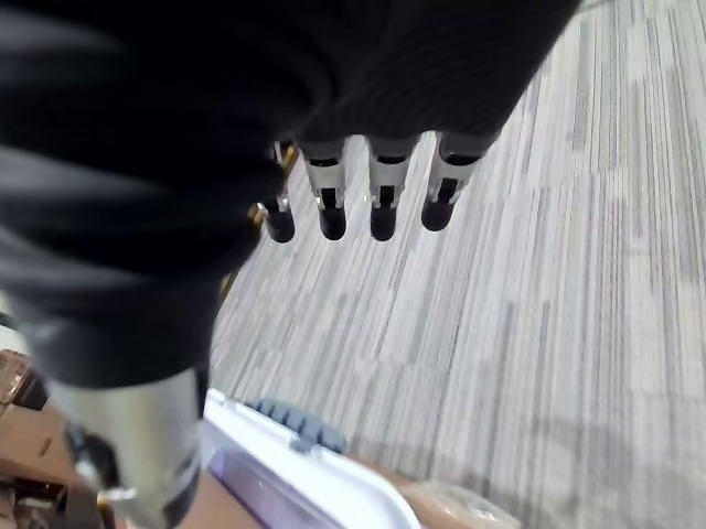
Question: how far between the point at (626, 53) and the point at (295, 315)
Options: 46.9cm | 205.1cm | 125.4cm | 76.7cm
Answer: 125.4cm

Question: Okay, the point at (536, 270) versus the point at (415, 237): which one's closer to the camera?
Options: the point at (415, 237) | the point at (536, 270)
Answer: the point at (536, 270)

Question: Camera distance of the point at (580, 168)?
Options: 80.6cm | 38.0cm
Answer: 80.6cm

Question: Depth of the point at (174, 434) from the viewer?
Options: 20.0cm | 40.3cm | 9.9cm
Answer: 9.9cm

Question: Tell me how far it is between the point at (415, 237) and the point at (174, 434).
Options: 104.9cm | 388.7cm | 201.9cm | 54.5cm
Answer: 104.9cm

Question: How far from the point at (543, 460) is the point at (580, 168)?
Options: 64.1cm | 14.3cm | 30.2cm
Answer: 64.1cm

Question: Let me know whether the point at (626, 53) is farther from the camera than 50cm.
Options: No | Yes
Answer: Yes

